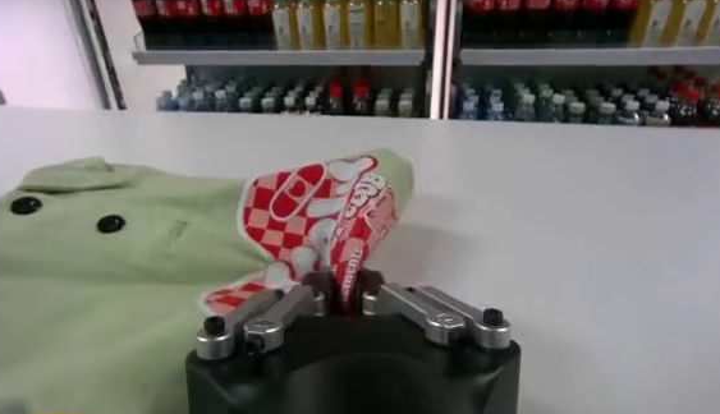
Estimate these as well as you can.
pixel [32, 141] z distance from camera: 16.8in
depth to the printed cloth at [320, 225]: 10.4in
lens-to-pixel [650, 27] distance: 43.0in
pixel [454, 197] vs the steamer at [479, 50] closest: no steamer visible
